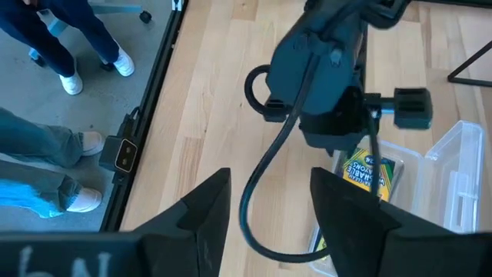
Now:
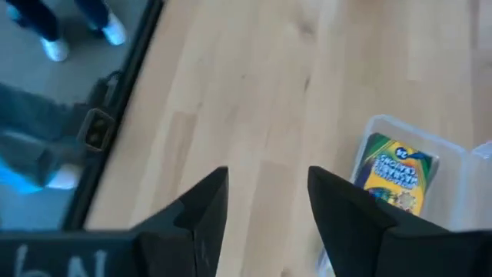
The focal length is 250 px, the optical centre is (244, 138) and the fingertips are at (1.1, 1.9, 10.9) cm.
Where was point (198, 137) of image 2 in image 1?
[205, 157]
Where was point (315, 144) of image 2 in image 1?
[301, 157]
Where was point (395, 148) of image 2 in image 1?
[364, 156]
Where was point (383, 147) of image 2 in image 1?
[355, 156]
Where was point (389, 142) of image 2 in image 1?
[359, 152]
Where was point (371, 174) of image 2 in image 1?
[346, 178]
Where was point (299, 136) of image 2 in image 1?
[287, 152]
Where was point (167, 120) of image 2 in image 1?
[179, 144]
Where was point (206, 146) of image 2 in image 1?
[211, 164]
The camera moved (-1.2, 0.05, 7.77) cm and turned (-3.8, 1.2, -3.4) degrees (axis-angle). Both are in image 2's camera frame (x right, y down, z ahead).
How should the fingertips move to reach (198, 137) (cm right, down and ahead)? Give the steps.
Match in image 1: (205, 157)
Lens distortion: small
Corrected for the turn = (205, 157) rotated by (3.8, -1.2, 3.4) degrees = (199, 138)
Parallax in x = 199 - 198 = 1 px, too small to triangulate
Depth by eye ≈ 33.2 cm
Right of the camera = (x - centre x) × depth / focal length = (198 - 244) × 33.2 / 250 = -6.1 cm
Down from the camera = (y - centre y) × depth / focal length = (137 - 138) × 33.2 / 250 = -0.1 cm
From the fingertips = (right, down, depth) - fingertips = (-6.1, -0.1, 33.2) - (1.1, 1.9, 10.9) = (-7.2, -2.0, 22.3) cm
Between the fingers? no
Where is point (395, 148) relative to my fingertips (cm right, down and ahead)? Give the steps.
Match in image 1: (364, 156)
Lens distortion: small
Corrected for the turn = (364, 156) rotated by (3.8, -1.2, 3.4) degrees = (356, 146)
Parallax in x = 356 - 395 = -39 px
Pixels from centre = 356 - 244 = 112 px
Depth = (focal length × move right - pixels from centre × move ahead) / parallax = (250 × (-1.2) - 112 × 7.77) / (-39) = (-300 - 870.24) / (-39) = -1170.24 / (-39) = 30.0 cm
Right of the camera ≈ 18.4 cm
Down from the camera ≈ 1.3 cm
From the fingertips = (right, down, depth) - fingertips = (18.4, 1.3, 30.0) - (1.1, 1.9, 10.9) = (17.3, -0.6, 19.1) cm
Between the fingers? no
